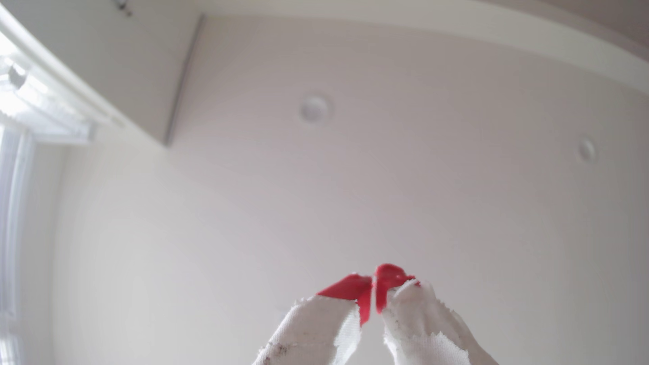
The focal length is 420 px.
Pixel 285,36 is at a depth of 944 millimetres.
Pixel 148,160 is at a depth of 892 millimetres.
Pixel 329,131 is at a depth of 907 millimetres.
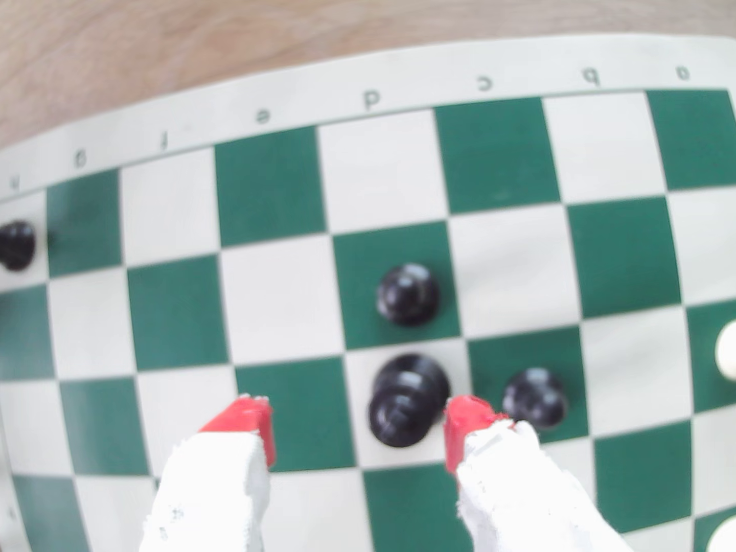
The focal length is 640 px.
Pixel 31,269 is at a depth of 220 millimetres.
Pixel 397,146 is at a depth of 205 millimetres.
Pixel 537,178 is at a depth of 198 millimetres.
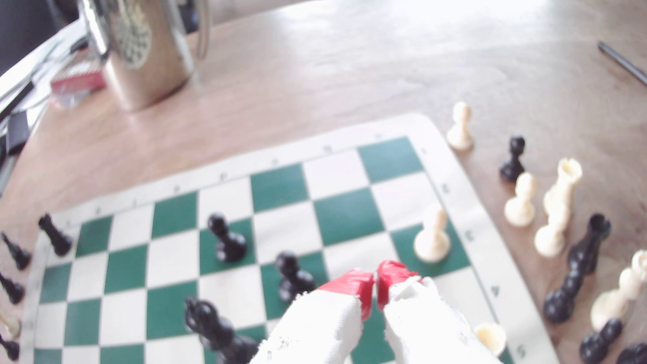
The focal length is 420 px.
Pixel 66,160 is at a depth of 351 millimetres.
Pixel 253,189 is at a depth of 276 millimetres.
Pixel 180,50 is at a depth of 384 millimetres.
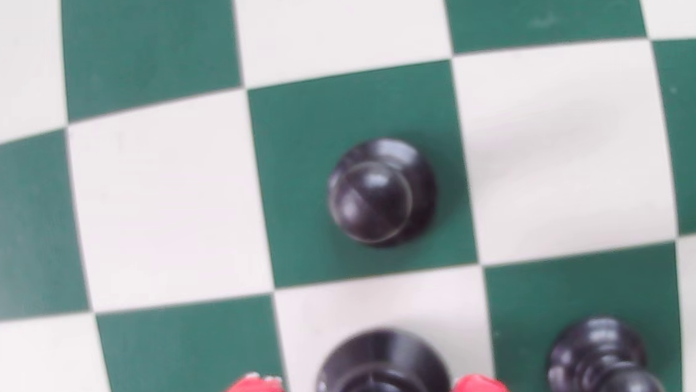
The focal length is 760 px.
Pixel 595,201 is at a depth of 133 millimetres.
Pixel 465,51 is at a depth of 134 millimetres.
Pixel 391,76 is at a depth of 136 millimetres.
